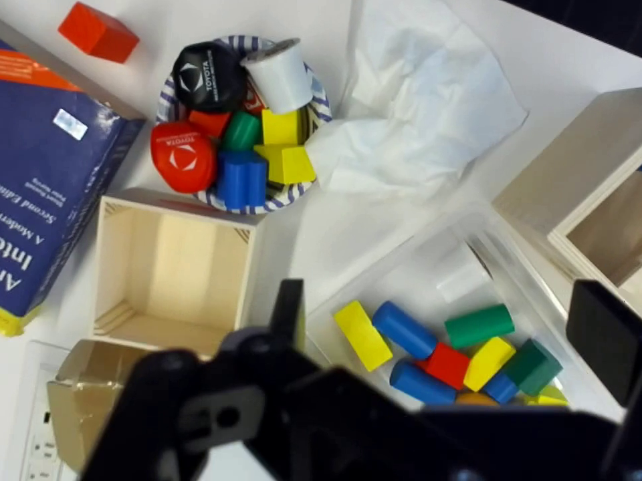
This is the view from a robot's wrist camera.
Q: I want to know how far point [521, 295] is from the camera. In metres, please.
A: It's roughly 0.456 m from the lens.
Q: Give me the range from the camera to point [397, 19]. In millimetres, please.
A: Somewhere near 427 mm.
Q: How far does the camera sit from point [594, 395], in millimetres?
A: I'd say 477 mm.
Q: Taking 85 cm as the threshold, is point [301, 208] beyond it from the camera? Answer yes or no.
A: no
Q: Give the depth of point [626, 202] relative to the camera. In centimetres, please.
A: Around 43.7 cm.
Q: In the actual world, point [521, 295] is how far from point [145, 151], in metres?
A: About 0.377 m, straight-line.
